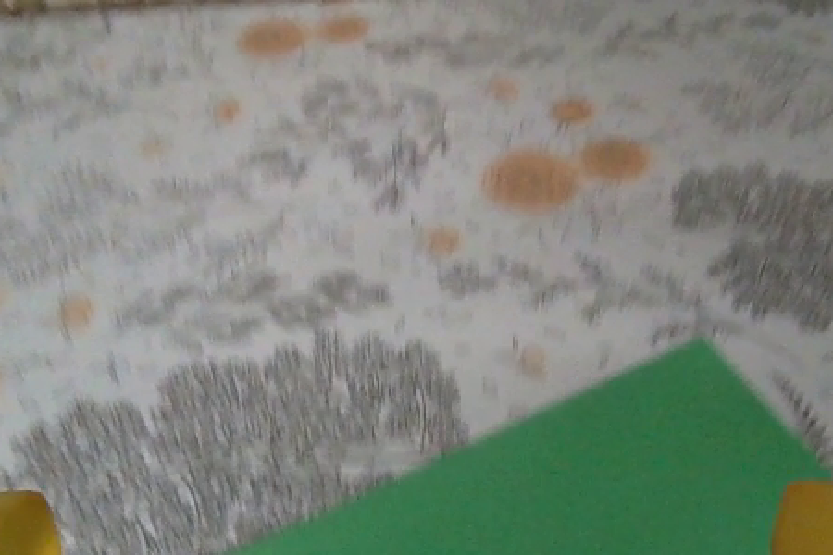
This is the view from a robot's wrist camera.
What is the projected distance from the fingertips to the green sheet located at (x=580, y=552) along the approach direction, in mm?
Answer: Close to 82 mm.
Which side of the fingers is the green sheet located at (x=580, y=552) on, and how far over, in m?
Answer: 0.050 m right, approximately.
